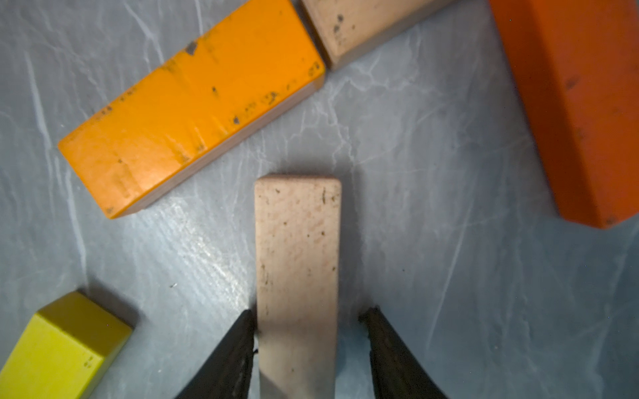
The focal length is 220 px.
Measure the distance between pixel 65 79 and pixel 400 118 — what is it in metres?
0.126

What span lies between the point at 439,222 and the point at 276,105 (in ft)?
0.250

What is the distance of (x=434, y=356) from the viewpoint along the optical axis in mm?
101

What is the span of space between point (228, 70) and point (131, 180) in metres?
0.047

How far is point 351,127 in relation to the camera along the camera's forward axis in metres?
0.085

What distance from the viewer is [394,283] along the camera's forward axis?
95mm

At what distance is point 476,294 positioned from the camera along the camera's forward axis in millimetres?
96

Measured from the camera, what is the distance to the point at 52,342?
0.271ft

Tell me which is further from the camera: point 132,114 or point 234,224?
point 234,224

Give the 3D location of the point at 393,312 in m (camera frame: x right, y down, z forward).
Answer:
(0.035, 0.048, 0.097)

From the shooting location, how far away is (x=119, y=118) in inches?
2.81

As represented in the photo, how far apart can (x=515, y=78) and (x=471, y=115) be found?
18 millimetres

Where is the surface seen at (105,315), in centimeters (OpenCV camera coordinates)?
(-8.7, 4.7, 9.4)

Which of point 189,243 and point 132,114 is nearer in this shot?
point 132,114

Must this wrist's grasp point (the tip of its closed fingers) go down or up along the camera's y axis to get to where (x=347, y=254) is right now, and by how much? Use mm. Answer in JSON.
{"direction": "up", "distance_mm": 28}

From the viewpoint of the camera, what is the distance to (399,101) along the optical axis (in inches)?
3.30

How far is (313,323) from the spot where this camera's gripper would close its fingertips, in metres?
0.015

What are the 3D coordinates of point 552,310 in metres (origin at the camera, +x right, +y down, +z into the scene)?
(0.105, 0.047, 0.098)

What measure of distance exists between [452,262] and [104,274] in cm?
14.7

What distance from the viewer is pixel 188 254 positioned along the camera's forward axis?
0.306ft

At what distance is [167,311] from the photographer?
0.319 ft

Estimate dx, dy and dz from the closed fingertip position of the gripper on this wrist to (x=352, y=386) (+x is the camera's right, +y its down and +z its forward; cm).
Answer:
(1.8, 3.2, 0.8)

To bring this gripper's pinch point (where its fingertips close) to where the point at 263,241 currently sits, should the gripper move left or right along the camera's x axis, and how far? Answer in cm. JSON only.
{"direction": "left", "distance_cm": 1.8}

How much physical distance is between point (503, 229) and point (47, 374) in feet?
0.610
